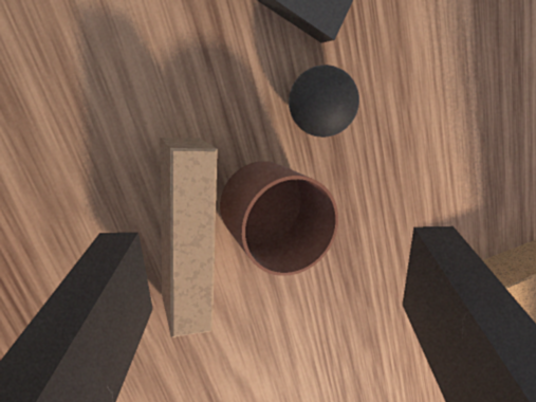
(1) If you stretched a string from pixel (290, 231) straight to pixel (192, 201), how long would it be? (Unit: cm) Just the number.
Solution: 5.8
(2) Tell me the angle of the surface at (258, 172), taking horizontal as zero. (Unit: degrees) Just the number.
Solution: 89
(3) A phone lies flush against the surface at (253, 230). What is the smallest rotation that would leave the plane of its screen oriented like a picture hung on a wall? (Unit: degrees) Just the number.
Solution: 90
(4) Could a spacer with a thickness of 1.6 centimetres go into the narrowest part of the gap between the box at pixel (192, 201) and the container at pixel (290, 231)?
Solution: no
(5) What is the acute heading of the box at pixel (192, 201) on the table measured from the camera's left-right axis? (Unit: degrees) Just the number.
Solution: 86
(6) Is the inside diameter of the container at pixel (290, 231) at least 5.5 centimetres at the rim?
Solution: no
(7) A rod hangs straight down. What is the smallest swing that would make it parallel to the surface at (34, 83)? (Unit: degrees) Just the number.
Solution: 90
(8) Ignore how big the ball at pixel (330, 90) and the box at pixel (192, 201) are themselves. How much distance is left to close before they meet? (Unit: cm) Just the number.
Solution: 3.4
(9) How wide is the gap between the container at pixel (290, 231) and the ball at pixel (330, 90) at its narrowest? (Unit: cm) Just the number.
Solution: 1.5
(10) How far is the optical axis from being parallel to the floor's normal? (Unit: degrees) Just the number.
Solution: 25
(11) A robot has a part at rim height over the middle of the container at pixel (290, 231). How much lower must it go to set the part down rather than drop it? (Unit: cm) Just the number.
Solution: 3.0
